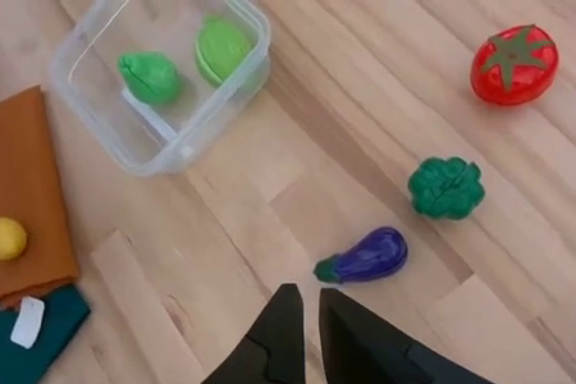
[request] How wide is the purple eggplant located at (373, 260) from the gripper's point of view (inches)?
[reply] It measures about 1.1 in.
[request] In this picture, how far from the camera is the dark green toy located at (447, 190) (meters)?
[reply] Its depth is about 0.279 m.
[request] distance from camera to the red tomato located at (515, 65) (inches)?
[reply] Maybe 11.1 in.
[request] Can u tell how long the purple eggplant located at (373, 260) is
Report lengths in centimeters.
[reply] Probably 6.3 cm.
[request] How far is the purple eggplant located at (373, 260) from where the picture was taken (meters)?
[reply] The camera is 0.312 m from the purple eggplant located at (373, 260).
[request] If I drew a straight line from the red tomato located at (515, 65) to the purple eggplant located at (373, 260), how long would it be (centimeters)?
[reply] Estimated: 16.5 cm.
